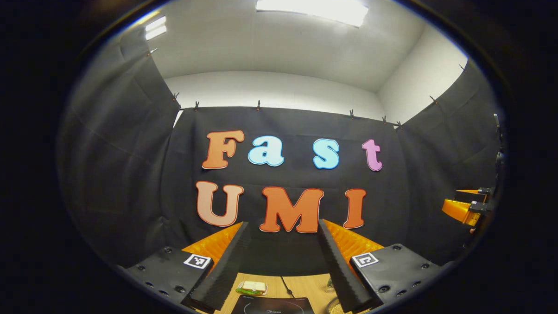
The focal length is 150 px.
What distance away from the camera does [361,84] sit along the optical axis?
2.591 metres

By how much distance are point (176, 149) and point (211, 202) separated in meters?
0.562

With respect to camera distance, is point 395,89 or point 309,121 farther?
point 395,89

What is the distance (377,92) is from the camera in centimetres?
261.2

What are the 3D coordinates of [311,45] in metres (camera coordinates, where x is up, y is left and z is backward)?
(2.264, -0.575, -1.891)

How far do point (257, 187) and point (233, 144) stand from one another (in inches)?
16.12

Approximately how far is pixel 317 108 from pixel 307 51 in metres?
1.317

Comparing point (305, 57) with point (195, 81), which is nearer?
point (305, 57)

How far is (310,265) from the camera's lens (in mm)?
662

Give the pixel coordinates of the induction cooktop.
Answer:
(273, 308)

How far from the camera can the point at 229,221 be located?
77.6cm

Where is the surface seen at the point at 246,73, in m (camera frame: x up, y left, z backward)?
(2.087, 0.716, -2.759)

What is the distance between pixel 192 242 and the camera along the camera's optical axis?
0.720m

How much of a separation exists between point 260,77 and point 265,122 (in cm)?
223.9

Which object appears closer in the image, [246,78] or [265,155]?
[265,155]

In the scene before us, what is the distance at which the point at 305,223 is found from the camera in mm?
769

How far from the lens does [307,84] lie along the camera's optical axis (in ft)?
8.810

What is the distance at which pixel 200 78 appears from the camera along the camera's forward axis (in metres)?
2.690

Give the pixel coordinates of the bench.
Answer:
(307, 286)
